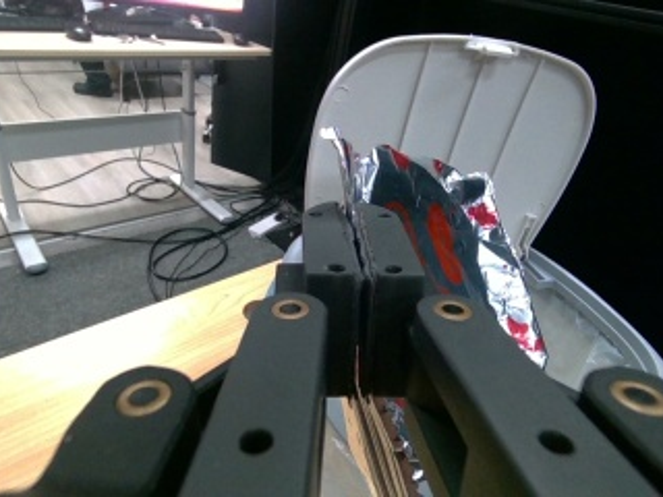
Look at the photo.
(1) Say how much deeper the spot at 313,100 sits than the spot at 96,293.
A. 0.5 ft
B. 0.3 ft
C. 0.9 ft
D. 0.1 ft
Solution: C
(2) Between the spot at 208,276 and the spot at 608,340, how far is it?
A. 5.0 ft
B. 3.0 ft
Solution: A
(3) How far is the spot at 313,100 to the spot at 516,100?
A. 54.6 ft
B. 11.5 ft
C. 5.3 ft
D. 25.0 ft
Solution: C
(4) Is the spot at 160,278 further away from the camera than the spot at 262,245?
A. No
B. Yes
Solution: A
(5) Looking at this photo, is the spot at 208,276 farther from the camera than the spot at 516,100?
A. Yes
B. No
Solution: A
